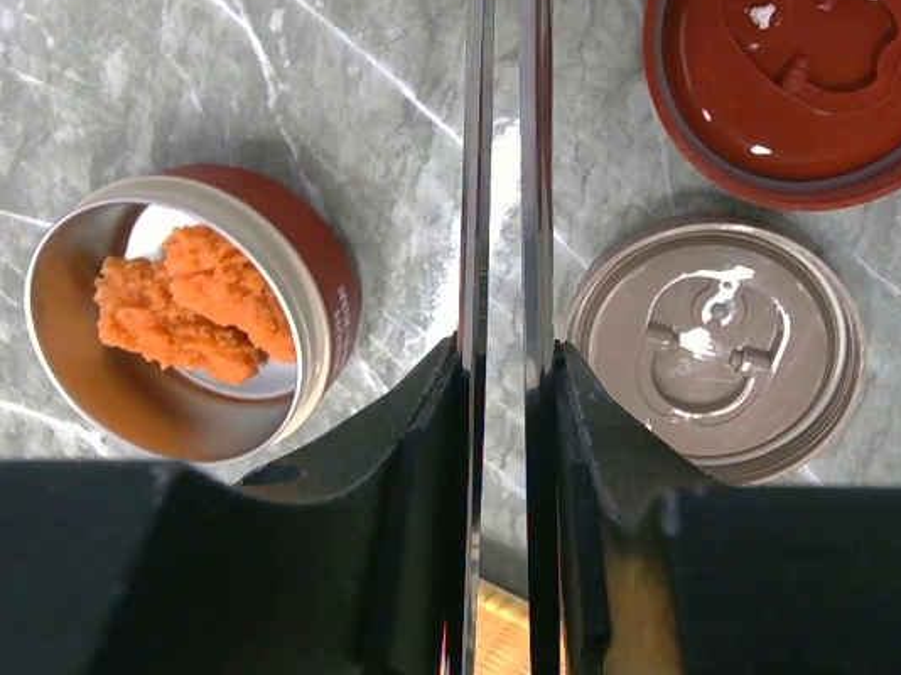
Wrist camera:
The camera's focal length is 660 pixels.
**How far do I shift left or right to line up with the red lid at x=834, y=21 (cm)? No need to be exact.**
Right by 10 cm.

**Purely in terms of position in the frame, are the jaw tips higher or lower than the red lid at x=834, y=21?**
Lower.

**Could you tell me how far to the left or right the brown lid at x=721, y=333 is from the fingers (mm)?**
Right by 79 mm.

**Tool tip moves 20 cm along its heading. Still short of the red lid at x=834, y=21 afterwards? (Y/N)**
N.

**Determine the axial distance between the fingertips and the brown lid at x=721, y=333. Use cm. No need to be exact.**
7 cm.

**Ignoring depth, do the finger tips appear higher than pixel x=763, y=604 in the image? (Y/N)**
Y.

